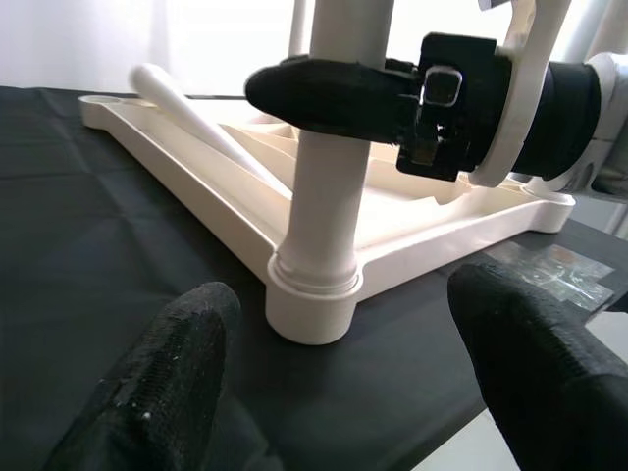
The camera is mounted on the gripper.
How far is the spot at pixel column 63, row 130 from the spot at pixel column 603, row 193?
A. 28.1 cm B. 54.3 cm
B
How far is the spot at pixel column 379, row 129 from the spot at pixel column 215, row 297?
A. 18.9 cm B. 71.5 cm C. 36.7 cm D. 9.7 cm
D
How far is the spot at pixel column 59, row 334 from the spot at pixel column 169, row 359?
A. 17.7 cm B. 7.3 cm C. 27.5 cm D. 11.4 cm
A
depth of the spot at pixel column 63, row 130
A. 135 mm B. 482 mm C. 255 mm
B
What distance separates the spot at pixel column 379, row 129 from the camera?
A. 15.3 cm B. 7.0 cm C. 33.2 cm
A
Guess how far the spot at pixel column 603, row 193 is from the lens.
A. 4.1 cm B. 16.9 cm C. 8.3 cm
B
